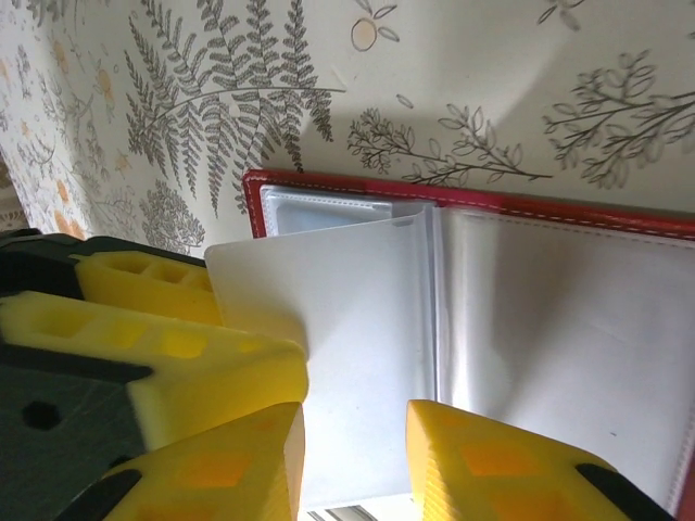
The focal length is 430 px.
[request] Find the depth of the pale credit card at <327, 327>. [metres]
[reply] 0.115 m
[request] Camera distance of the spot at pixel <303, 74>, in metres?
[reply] 0.132 m
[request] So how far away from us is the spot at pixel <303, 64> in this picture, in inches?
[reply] 5.2 in
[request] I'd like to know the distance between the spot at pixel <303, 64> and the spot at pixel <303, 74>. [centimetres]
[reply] 0.3 cm
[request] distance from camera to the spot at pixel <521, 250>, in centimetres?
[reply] 9.8 cm
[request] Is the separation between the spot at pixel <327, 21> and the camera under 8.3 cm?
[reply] nope
